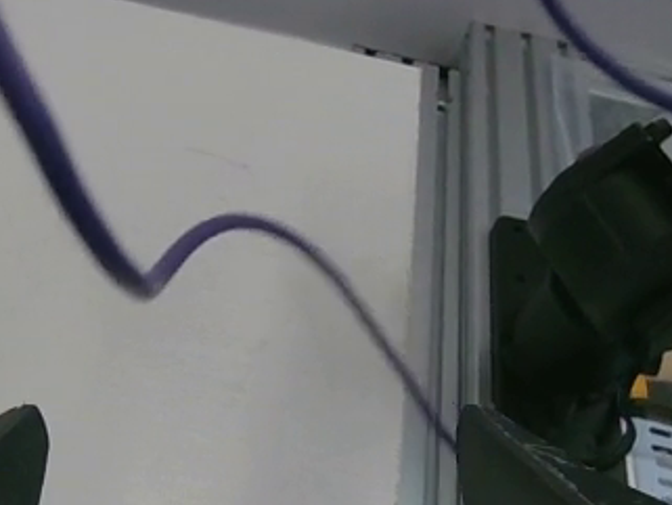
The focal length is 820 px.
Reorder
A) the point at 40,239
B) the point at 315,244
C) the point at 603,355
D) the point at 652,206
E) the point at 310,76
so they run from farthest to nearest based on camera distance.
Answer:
1. the point at 310,76
2. the point at 315,244
3. the point at 40,239
4. the point at 603,355
5. the point at 652,206

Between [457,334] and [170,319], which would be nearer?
[170,319]

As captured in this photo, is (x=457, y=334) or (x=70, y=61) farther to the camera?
(x=70, y=61)

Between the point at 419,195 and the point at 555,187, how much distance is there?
0.169 m

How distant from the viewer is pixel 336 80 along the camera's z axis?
60.9 cm

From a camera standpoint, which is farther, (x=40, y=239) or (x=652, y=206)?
(x=40, y=239)

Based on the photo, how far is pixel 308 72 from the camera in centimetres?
60.9

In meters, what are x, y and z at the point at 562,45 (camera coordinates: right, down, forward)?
(0.178, -0.165, 0.703)

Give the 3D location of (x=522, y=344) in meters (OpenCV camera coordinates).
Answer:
(0.100, 0.052, 0.461)

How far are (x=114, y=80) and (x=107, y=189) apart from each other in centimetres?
10.1

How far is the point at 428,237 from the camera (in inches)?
21.03

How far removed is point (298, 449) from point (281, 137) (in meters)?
0.229

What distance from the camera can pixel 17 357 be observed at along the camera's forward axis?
0.402 meters

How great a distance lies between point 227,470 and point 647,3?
49.7 centimetres

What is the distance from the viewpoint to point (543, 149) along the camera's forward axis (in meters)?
0.611

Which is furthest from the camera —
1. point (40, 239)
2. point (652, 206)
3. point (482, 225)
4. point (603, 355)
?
point (482, 225)

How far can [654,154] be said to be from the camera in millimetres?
374

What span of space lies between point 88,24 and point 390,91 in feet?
0.726

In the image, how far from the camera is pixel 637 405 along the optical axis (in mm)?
483

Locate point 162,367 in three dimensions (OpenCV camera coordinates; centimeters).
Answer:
(-9.4, 6.1, 42.1)

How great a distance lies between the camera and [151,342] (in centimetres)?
43.0

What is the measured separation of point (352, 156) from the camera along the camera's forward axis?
22.18 inches

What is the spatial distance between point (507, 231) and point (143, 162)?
0.234 meters
